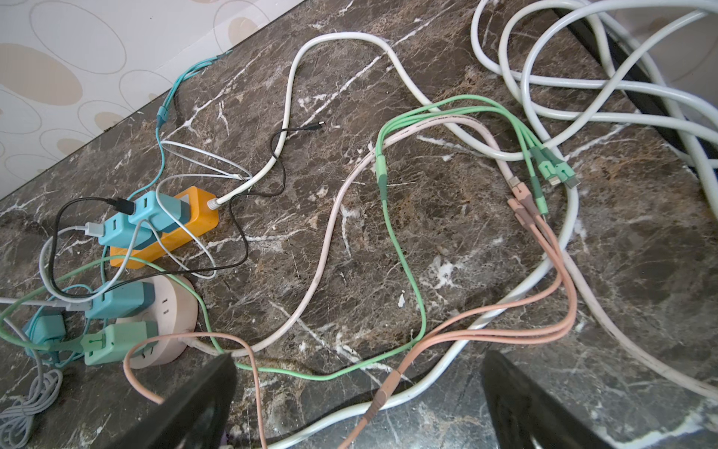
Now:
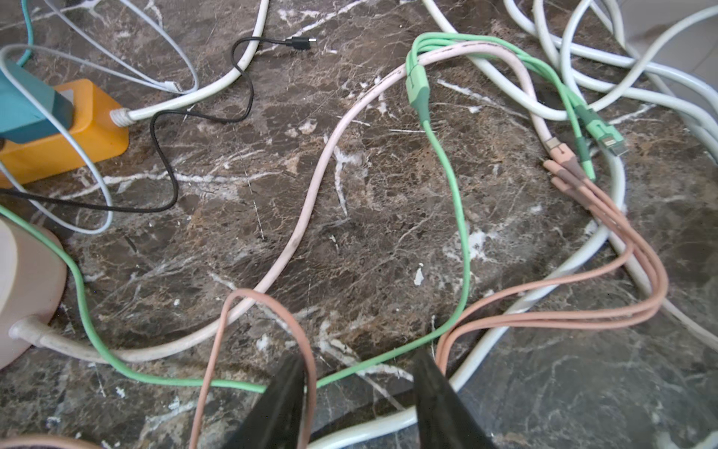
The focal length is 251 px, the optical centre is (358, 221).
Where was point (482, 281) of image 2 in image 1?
[449, 303]
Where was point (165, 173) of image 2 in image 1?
[240, 236]
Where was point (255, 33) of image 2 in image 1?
[283, 124]
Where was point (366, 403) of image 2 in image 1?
[366, 388]
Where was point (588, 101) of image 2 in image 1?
[553, 133]
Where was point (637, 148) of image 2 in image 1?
[604, 172]
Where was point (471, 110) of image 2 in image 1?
[444, 159]
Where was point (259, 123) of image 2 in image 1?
[291, 193]
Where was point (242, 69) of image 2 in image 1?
[277, 156]
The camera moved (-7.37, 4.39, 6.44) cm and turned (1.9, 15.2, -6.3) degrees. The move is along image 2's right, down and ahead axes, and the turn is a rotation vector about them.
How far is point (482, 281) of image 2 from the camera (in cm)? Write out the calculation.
In image 1: (449, 303)
Lens distortion: small
With the camera's turn undone = (449, 303) rotated by (-1.9, -15.2, 6.3) degrees = (370, 313)
Disparity in x = 370 − 482 = -112 px
Pixels from centre = 370 − 358 = 12 px
Depth = (focal length × move right − pixels from centre × move ahead) / disparity = (251 × (-7.37) − 12 × 6.44) / (-112) = (-1849.87 − 77.28) / (-112) = -1927.15 / (-112) = 17.2 cm
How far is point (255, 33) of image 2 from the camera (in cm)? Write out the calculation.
In image 1: (283, 124)
Lens distortion: small, but non-square pixels can throw off triangulation
Estimated depth ≈ 24.3 cm
